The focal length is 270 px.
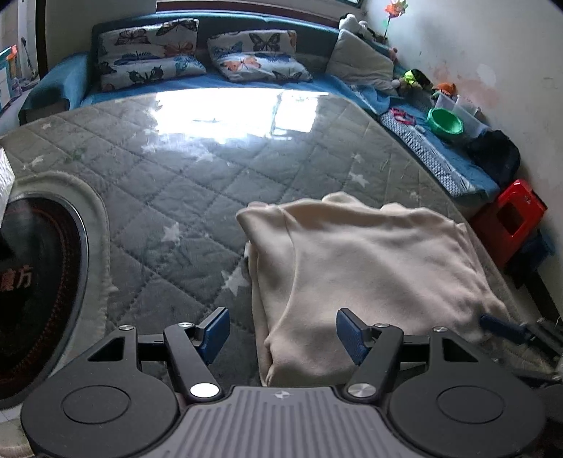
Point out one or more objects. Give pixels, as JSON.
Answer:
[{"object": "round black appliance", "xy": [32, 283]}]

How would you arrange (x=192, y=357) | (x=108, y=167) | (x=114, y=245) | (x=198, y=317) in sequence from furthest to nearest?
(x=108, y=167)
(x=114, y=245)
(x=198, y=317)
(x=192, y=357)

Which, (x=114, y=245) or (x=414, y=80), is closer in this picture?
(x=114, y=245)

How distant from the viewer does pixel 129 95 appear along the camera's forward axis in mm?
1039

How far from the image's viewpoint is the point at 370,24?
2.10 metres

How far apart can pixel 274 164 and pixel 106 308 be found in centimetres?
24.0

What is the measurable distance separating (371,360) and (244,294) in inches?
5.61

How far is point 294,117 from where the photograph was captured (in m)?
0.42

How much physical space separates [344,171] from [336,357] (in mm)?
249

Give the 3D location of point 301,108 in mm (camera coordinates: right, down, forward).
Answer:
(35, -216, 451)

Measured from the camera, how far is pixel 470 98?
1.53 metres

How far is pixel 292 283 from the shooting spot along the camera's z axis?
184 mm

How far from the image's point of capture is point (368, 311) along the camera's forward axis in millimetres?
186

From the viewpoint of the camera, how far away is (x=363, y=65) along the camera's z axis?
5.779 ft

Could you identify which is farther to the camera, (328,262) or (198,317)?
(328,262)

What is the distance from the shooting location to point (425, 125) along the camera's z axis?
1.54 meters

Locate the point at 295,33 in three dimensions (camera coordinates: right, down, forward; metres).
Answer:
(0.098, -1.400, 1.548)

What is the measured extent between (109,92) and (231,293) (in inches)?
55.44
